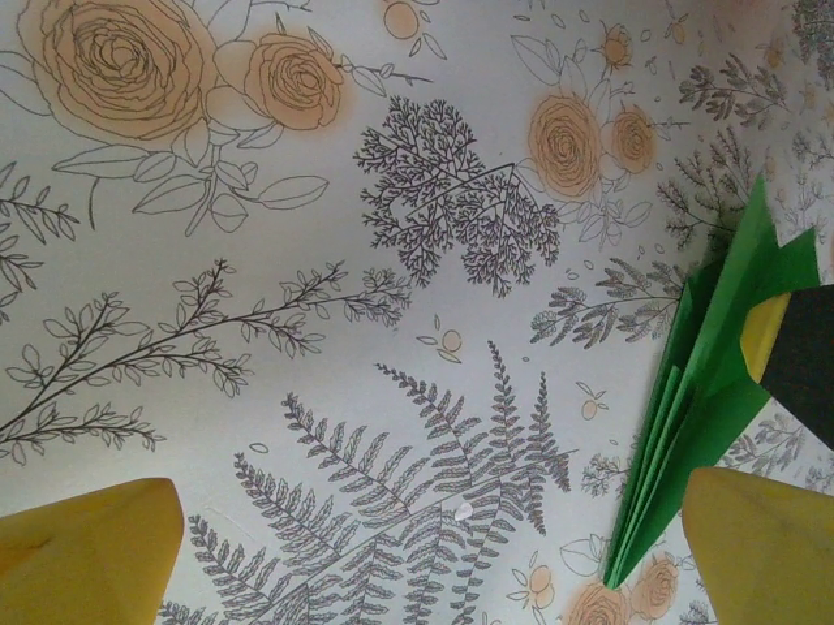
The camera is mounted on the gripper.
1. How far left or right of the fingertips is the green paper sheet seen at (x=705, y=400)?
It's 0.132 m right.
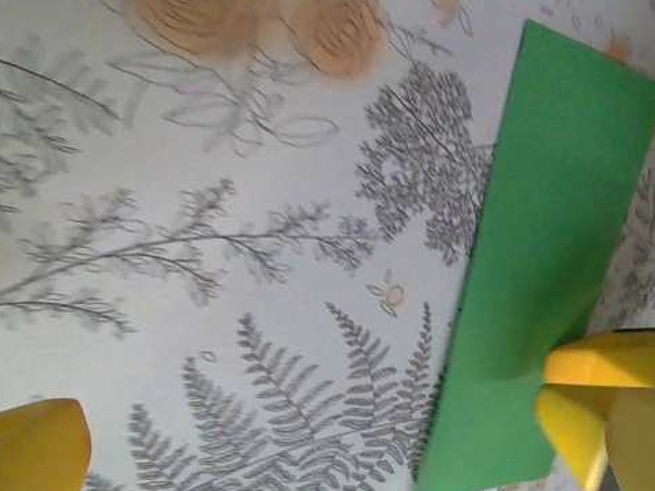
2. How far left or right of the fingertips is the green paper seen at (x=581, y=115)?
It's 0.102 m right.
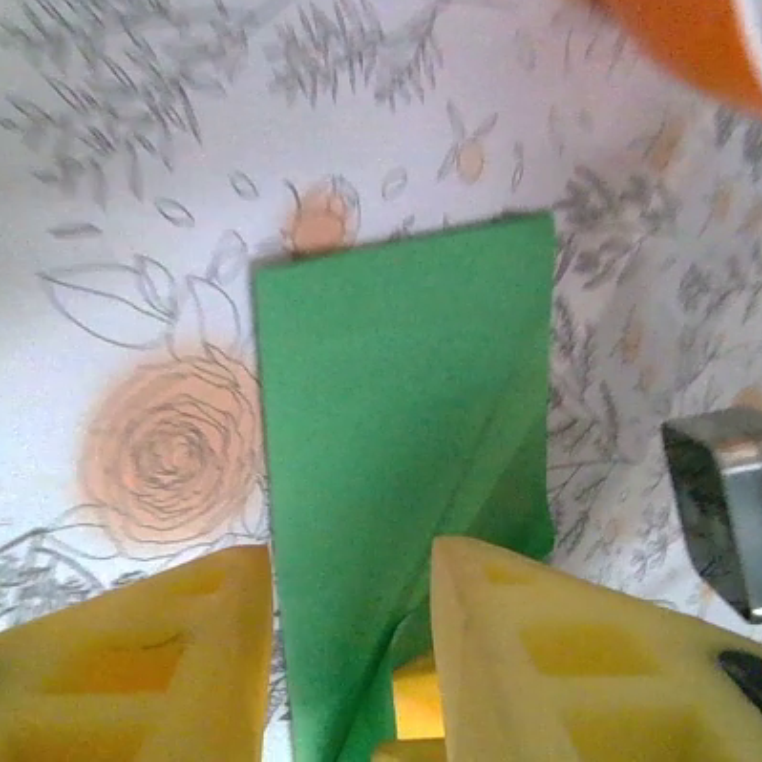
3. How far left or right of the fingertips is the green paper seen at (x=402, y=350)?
It's 0.013 m right.
